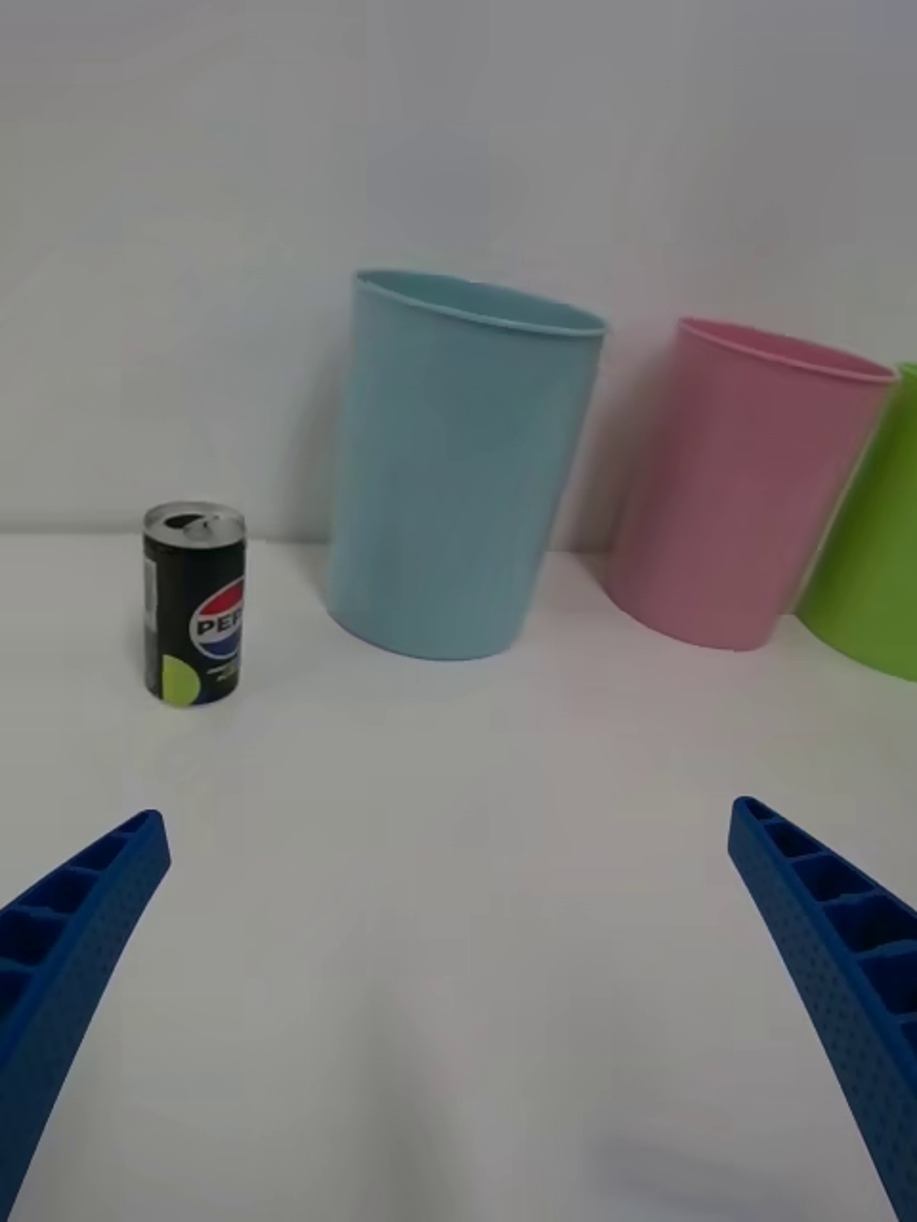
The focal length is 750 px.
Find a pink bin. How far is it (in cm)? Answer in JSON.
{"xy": [746, 485], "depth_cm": 53.4}
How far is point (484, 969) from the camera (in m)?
0.309
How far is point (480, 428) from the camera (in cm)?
42.6
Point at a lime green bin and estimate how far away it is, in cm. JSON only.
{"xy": [870, 554], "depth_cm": 60.6}
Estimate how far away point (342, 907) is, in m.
0.322
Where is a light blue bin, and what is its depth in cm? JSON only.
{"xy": [459, 464], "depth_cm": 43.7}
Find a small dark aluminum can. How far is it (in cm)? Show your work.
Location: (195, 604)
Edge pixels: (193, 503), (193, 707)
Apparent span = 707 − 503 = 204 px
Actual span ≈ 11.2 cm
Distance = focal length × actual span / apparent span = 750 × 11.2 / 204 = 41.2 cm
